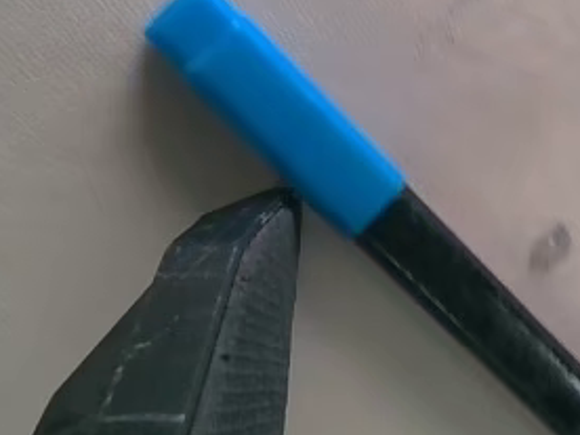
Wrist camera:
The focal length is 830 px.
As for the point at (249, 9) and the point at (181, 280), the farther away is the point at (249, 9).
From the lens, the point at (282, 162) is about 10.2 cm away.
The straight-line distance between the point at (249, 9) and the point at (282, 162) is 2.1 cm.
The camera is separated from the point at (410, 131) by 11.3 cm.
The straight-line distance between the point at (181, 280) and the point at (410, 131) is 4.5 cm.
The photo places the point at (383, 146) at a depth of 11.3 cm.
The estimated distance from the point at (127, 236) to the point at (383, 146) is 3.6 cm.
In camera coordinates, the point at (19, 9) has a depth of 10.5 cm.
